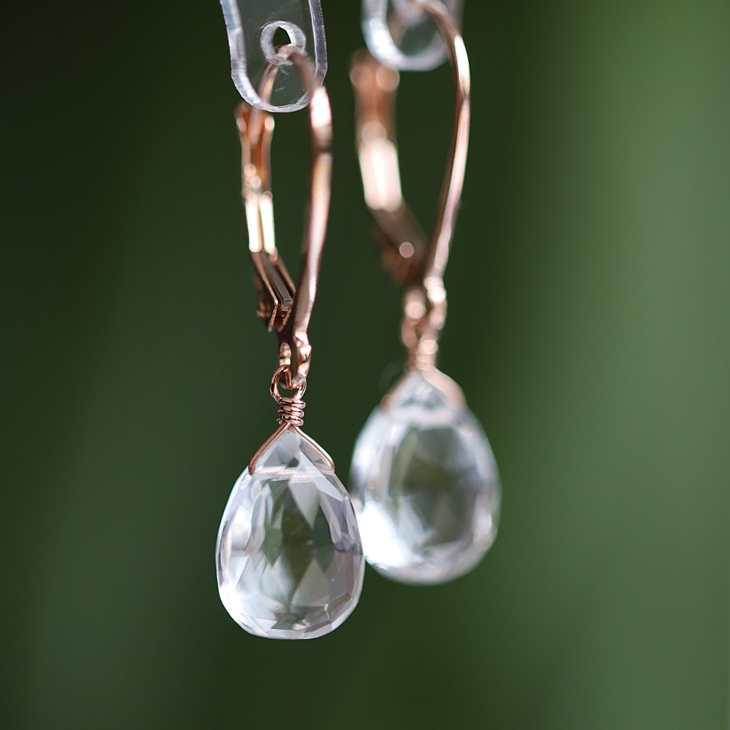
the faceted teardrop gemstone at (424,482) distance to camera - 81 mm
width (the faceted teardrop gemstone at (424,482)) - 9 mm
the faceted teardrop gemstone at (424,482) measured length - 13 mm
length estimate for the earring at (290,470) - 30 mm
